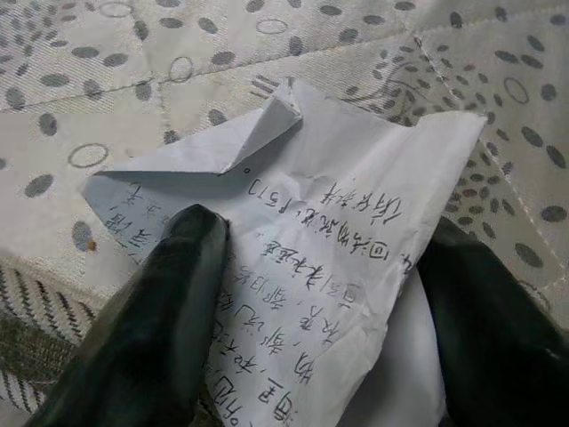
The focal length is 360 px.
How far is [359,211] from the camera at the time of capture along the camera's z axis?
8.9cm

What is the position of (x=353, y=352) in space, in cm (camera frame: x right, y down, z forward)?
(1.3, 2.8, 7.1)

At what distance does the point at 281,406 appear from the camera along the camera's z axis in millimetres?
78

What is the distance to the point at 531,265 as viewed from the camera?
105mm

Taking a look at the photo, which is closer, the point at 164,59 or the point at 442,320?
the point at 442,320

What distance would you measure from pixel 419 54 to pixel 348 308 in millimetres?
104

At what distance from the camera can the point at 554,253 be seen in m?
0.108

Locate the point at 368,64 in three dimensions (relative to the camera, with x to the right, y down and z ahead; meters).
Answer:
(0.030, -0.053, 0.131)

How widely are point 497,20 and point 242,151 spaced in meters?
0.124

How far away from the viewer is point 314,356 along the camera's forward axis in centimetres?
7.8

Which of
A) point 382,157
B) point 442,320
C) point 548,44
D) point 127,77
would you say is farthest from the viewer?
point 548,44

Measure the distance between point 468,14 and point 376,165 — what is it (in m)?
0.096

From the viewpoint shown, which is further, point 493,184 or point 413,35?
point 413,35

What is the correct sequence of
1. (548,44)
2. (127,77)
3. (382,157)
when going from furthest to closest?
(548,44) → (127,77) → (382,157)

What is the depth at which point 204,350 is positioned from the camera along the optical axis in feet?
0.270

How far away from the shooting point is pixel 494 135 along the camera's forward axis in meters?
0.123

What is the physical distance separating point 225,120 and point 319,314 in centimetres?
6.9

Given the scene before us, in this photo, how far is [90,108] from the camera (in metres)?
0.114

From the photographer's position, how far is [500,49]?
140mm

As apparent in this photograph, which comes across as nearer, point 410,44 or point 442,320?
point 442,320

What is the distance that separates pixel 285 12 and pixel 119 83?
66 millimetres

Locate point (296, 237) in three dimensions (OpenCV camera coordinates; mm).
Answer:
(3, 7, 98)

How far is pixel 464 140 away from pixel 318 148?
4.1 cm
